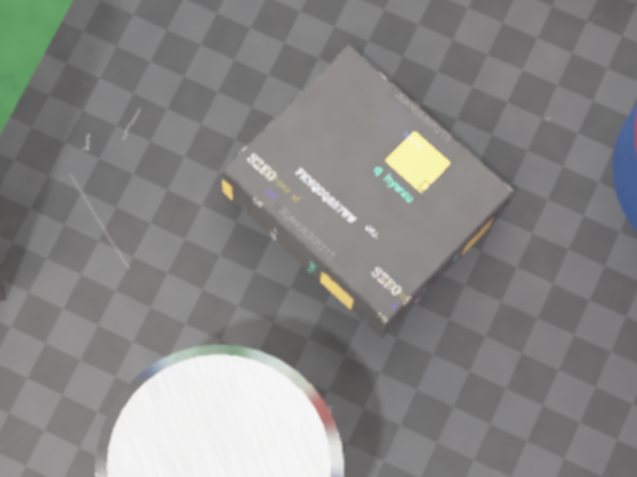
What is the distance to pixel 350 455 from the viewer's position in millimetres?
605

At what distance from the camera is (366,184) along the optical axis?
60.1 cm

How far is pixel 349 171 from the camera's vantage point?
602 millimetres

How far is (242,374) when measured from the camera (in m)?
0.500

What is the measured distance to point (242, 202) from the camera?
616 millimetres

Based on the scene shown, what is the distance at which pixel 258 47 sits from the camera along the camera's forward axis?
64.4 centimetres

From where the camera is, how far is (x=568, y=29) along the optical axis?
0.650m

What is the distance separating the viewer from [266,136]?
23.79 inches

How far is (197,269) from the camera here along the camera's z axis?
0.621 m
